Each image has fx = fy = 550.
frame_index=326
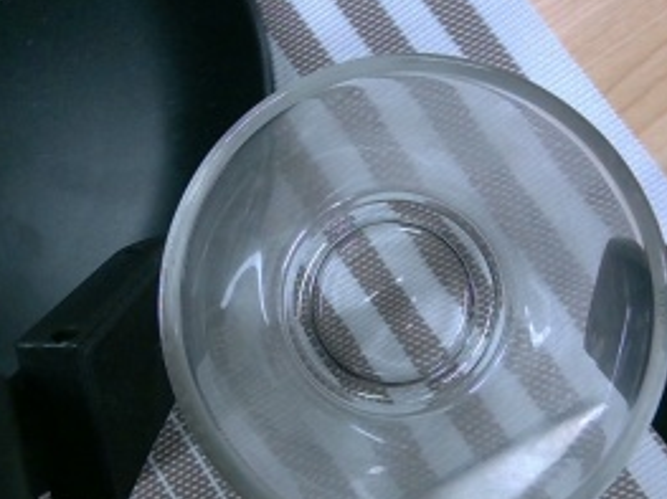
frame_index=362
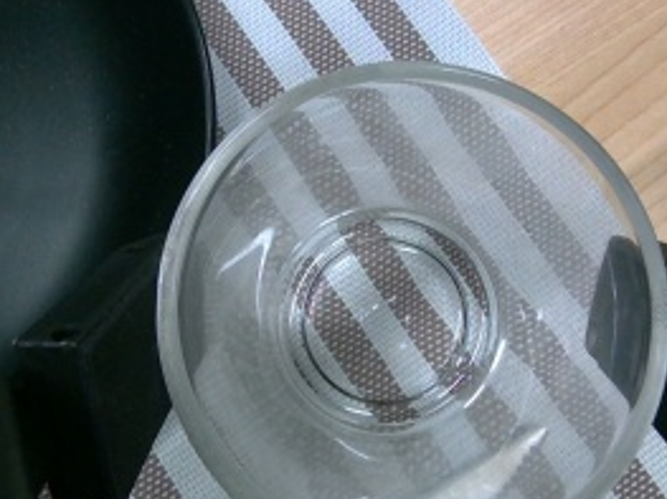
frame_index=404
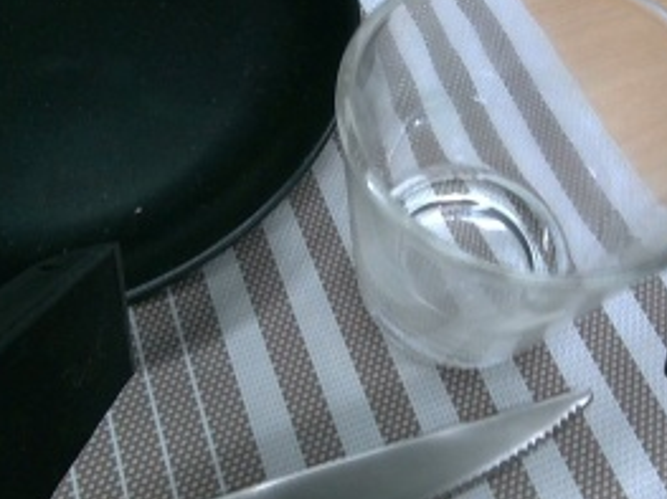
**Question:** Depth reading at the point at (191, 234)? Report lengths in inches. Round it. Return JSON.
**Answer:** {"result_in": 6}

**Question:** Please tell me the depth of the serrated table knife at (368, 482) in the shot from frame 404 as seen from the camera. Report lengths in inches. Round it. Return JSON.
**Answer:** {"result_in": 6}

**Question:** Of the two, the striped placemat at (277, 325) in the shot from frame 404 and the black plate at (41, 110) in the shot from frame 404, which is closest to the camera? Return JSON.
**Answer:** {"result": "striped placemat"}

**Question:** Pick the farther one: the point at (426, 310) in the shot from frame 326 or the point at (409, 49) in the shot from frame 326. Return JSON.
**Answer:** {"result": "point at (409, 49) in the shot from frame 326"}

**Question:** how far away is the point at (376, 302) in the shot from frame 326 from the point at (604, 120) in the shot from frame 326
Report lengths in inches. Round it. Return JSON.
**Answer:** {"result_in": 4}

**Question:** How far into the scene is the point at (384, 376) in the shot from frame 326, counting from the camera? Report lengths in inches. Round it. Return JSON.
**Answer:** {"result_in": 6}

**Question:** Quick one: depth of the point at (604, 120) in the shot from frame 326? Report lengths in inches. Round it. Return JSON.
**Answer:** {"result_in": 6}

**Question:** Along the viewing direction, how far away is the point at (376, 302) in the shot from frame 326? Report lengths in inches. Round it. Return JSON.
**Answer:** {"result_in": 6}

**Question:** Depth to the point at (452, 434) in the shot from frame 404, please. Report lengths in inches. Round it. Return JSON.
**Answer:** {"result_in": 6}

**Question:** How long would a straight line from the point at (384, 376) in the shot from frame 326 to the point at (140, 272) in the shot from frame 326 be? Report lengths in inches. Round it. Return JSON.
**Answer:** {"result_in": 3}

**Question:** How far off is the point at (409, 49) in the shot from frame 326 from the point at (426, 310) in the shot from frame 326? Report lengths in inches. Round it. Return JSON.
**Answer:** {"result_in": 3}

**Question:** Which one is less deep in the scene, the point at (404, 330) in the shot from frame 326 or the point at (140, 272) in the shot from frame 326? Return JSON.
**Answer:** {"result": "point at (140, 272) in the shot from frame 326"}

